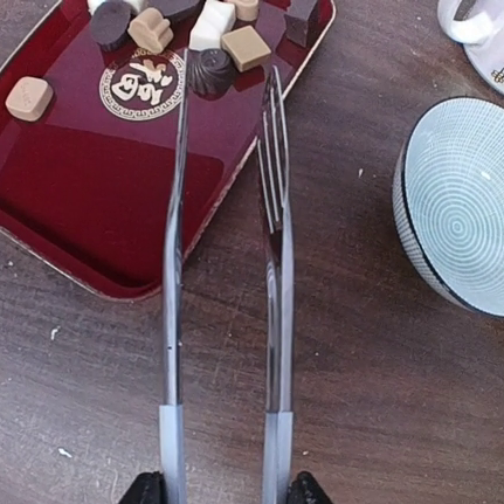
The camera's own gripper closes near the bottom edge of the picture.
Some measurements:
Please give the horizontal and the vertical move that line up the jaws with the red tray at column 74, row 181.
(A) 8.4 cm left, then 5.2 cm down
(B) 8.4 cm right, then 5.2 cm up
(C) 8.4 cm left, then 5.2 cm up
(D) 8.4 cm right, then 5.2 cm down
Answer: (C)
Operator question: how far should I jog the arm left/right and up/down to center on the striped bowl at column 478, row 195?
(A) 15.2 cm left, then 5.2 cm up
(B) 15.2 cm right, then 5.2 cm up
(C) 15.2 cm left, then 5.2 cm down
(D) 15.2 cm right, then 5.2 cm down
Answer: (B)
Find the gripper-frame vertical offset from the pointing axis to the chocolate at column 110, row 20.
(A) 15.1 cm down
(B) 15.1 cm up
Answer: (B)
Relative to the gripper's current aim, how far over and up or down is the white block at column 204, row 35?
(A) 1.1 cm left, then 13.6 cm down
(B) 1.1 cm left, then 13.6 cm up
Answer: (B)
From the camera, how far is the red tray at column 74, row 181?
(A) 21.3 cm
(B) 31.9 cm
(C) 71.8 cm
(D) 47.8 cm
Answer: (A)
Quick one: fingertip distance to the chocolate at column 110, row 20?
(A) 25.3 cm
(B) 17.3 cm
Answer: (A)
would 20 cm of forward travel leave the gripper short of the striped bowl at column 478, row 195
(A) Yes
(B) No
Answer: (B)
